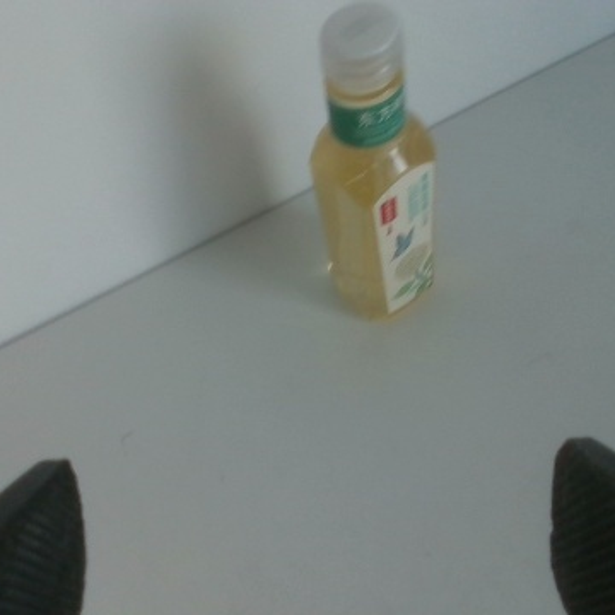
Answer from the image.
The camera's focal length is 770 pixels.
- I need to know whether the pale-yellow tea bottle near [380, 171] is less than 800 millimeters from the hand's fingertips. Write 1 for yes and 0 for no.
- 1
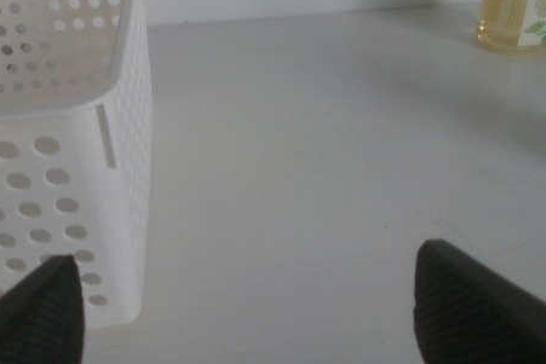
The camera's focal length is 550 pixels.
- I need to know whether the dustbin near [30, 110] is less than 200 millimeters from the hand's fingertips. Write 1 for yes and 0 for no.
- 1
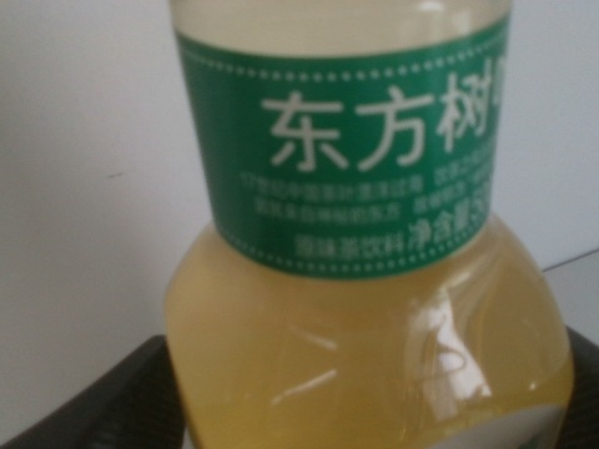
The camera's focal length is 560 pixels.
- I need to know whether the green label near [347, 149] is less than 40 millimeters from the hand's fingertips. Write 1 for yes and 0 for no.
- 0
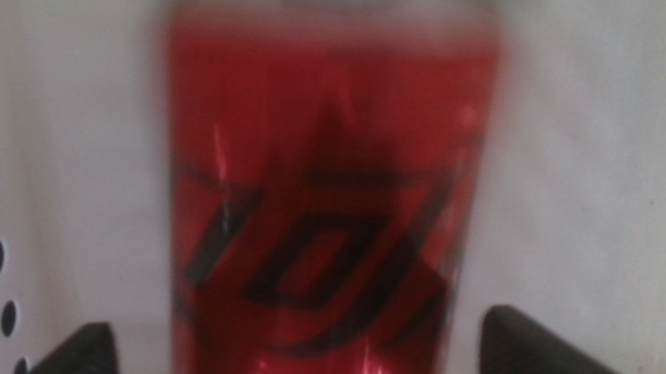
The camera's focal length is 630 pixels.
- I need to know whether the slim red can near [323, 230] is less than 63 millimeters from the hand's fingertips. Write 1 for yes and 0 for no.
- 1
